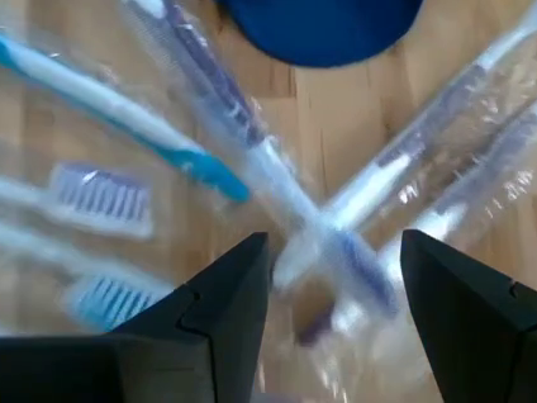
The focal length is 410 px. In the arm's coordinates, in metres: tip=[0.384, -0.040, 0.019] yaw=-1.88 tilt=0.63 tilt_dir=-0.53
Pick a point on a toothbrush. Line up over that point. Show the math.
Toothbrush: pixel (94, 98)
Where the gripper would land: (325, 250)
Error right in the picture ≈ -0.073 m
Error up in the picture ≈ 0.045 m
Picture right, in the arm's axes = (cos(yaw), sin(yaw)) = (cos(-1.88), sin(-1.88)) = (-0.304, -0.953)
Picture up, in the arm's axes = (-sin(yaw), cos(yaw)) = (0.953, -0.304)
Move = error right × picture right + error up × picture up = -0.073 × (-0.304, -0.953) + 0.045 × (0.953, -0.304) = (0.065, 0.056) m
Target = tip + move = (0.384, -0.040) + (0.065, 0.056) = (0.449, 0.016) m
Length of the move = √(0.065² + 0.056²) = 0.086 m
Lined up before moving (within 0.02 m)? 0.086 ≥ 0.02, so no
